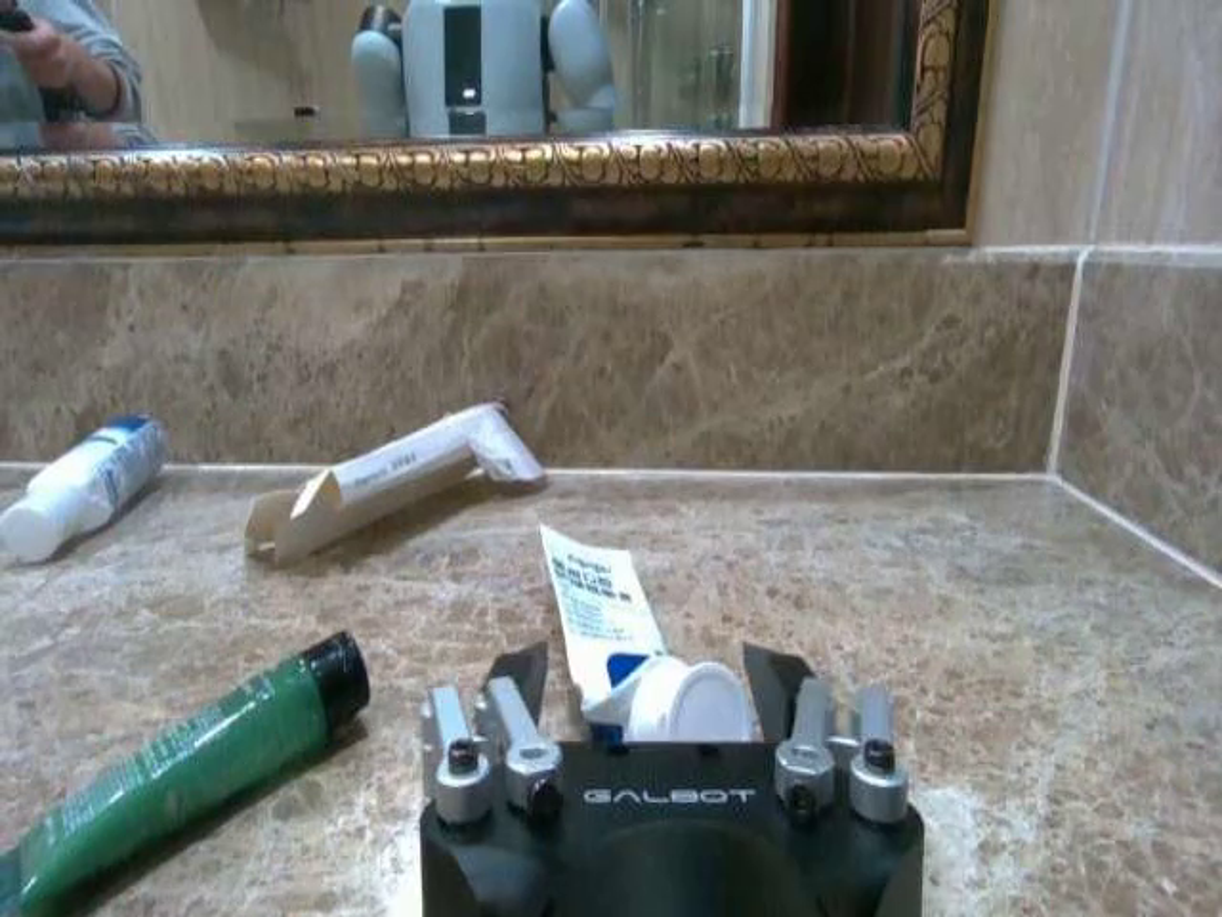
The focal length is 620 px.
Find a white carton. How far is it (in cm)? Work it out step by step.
Location: (394, 478)
Opposite edges: (248, 527), (523, 440)
Apparent size = √((523 − 248)² + (527 − 440)²) = 288 px
Real size ≈ 17.6 cm
Distance from the camera = focal length × real size ÷ apparent size = 620 × 17.6 ÷ 288 = 37.9 cm
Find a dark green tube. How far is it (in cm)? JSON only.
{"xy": [191, 755], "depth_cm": 19.1}
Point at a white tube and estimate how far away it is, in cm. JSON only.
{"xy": [79, 486], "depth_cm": 37.0}
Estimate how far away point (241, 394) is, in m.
0.480
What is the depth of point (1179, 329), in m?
0.344
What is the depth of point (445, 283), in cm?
45.2
